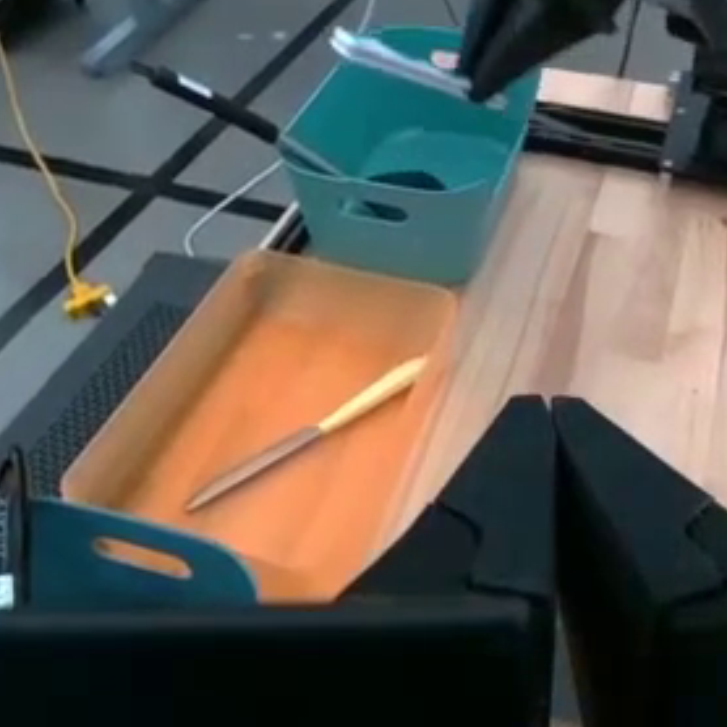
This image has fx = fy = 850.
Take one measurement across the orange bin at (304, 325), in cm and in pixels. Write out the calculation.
True span ≈ 20.1 cm
Opposite edges: (168, 348), (410, 473)
Span in pixels = √((410 − 168)² + (473 − 348)²) = 272 px
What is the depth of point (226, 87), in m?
2.706
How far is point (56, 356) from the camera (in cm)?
183.2
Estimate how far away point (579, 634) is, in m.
0.084
